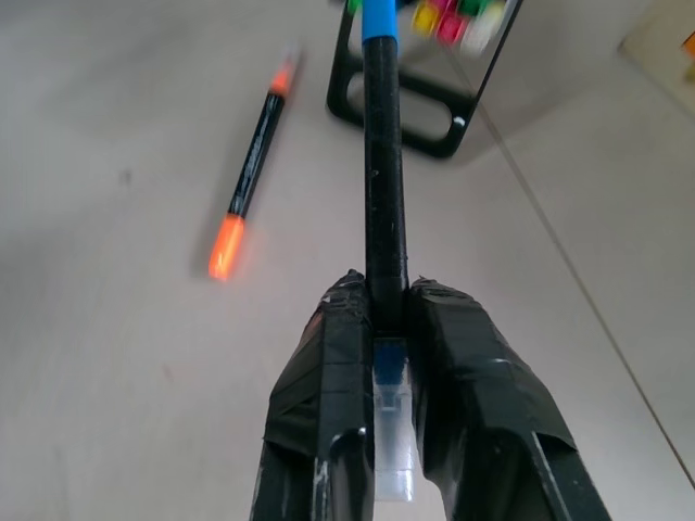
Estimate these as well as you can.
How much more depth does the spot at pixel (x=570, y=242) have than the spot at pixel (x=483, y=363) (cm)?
About 16.7 centimeters.
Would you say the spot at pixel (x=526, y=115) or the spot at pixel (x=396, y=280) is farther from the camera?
The spot at pixel (x=526, y=115).
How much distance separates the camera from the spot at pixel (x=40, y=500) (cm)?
About 23.4 centimeters.
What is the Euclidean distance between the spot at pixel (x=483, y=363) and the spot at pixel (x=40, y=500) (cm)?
About 28.0 centimeters.
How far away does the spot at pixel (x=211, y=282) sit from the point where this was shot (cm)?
About 24.5 centimeters.
